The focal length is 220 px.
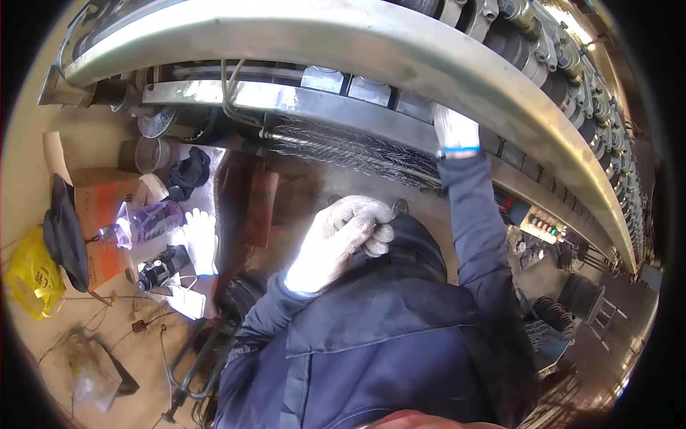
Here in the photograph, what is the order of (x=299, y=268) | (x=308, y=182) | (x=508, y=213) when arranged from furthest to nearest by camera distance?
1. (x=308, y=182)
2. (x=508, y=213)
3. (x=299, y=268)

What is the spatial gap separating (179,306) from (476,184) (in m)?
1.05

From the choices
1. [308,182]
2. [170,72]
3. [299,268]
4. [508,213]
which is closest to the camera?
[299,268]

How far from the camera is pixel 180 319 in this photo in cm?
128.6

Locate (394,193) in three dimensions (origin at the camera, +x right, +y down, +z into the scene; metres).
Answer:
(0.386, -0.140, 1.361)

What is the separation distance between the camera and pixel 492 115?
0.432 feet

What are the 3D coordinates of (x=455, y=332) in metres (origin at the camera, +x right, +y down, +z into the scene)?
(0.134, 0.129, 0.189)

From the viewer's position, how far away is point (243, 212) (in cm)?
105.1

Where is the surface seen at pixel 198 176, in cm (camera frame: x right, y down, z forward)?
(-43.0, -12.2, 59.9)

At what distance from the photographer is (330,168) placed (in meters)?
1.33

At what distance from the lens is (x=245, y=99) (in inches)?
12.70

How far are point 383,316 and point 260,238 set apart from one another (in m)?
0.85

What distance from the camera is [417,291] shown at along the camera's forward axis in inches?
10.18

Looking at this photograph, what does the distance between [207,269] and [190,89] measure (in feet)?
1.91

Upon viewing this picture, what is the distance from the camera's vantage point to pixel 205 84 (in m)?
0.31

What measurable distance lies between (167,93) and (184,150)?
34.1 cm

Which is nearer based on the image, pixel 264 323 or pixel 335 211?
pixel 335 211

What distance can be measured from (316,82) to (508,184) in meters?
0.44

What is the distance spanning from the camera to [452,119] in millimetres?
219

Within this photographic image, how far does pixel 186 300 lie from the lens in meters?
0.70

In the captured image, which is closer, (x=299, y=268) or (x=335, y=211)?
(x=335, y=211)

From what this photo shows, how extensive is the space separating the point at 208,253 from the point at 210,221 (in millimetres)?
112
